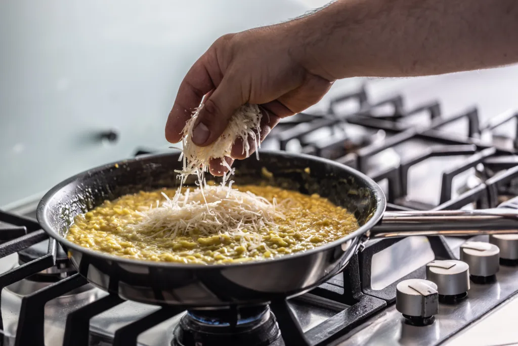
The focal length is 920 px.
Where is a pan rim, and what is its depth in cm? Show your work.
Location: (202, 266)
Edges: (39, 222), (383, 212)
Size in the image = sqrt((383 - 39)^2 + (222 - 212)^2) = 344 px
Actual size: about 27.5 cm
Distance from the camera = focal length * actual size / size in the image = 920 * 27.5 / 344 = 73.5 cm
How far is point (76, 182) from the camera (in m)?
0.882
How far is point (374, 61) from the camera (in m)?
0.769
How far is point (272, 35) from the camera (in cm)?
80.1
